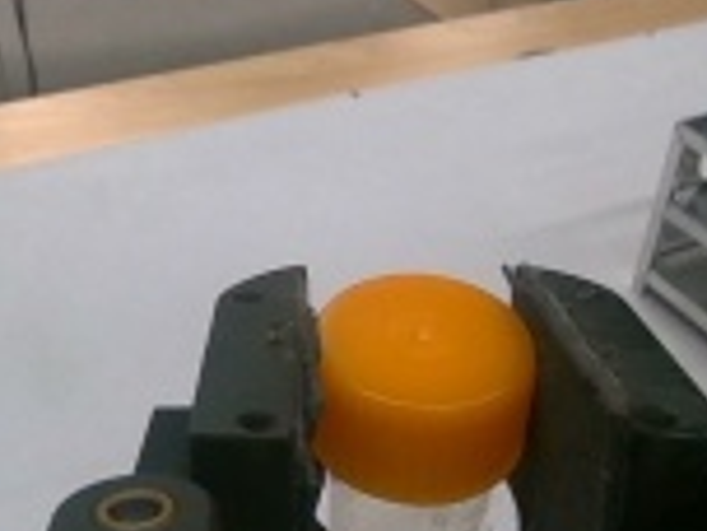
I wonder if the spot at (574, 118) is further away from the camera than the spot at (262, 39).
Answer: no
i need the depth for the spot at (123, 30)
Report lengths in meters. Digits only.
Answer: 2.157
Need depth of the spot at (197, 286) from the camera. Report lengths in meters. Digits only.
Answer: 0.389
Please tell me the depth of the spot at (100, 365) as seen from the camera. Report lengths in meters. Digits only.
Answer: 0.348
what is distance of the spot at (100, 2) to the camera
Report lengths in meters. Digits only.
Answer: 2.279
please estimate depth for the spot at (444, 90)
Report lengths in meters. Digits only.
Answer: 0.537
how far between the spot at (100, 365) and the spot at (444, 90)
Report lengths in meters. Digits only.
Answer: 0.263
